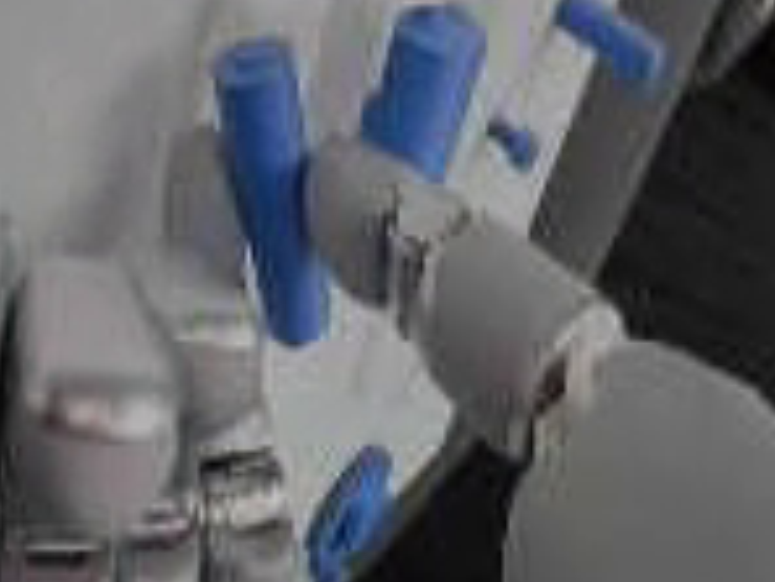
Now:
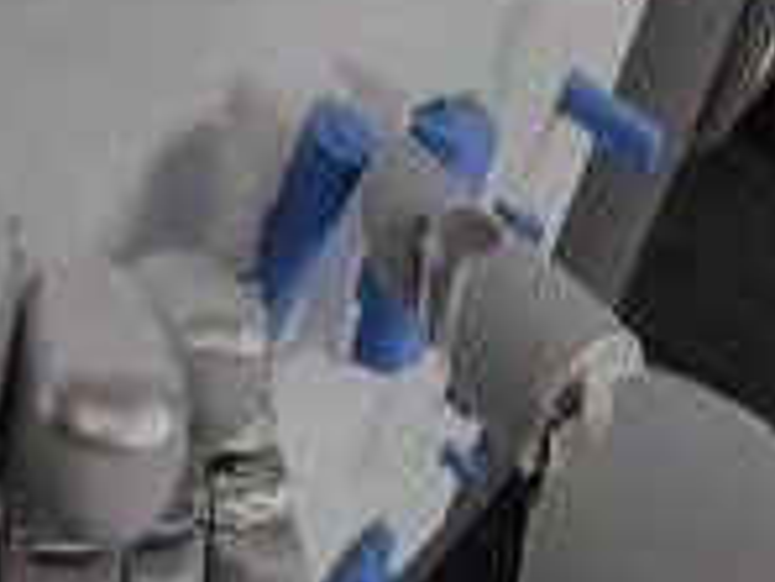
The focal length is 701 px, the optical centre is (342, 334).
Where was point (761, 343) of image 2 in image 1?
[763, 279]
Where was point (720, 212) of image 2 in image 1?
[723, 146]
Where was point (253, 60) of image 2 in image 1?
out of view
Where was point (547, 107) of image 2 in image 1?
[542, 20]
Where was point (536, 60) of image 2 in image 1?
out of view
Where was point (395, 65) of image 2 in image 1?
out of view
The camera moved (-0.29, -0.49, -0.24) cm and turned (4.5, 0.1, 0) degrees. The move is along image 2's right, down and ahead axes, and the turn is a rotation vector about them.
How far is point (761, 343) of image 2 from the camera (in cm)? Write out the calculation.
Match in image 1: (763, 279)
Lens distortion: too large to triangulate
Estimated depth ≈ 157.6 cm
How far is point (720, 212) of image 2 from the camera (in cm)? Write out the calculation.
Match in image 1: (723, 146)
Lens distortion: too large to triangulate
Estimated depth ≈ 191.6 cm
